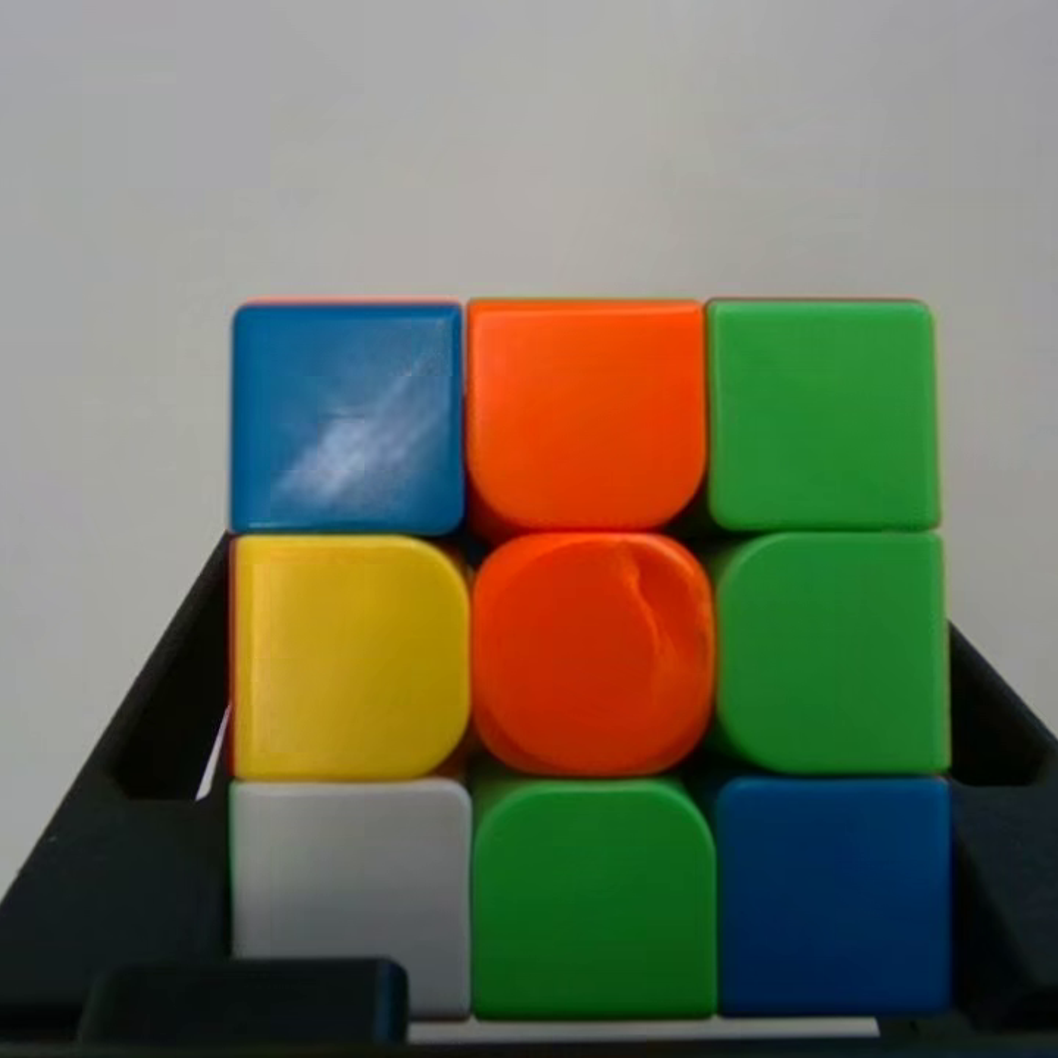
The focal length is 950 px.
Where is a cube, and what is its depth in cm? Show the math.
Position in the image: (350, 850)
Edge pixels: (232, 898), (469, 898)
Apparent size = 469 - 232 = 237 px
Real size ≈ 1.9 cm
Distance from the camera = focal length × real size / apparent size = 950 × 1.9 / 237 = 7.6 cm
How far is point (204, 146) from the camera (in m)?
0.210
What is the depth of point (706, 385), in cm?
8.1
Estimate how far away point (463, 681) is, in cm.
7.8
